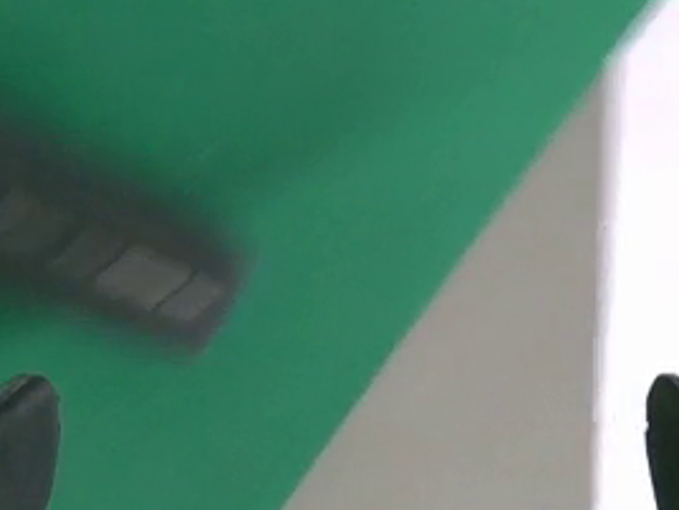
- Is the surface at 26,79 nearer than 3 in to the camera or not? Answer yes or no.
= no
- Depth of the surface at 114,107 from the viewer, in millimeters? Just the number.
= 172
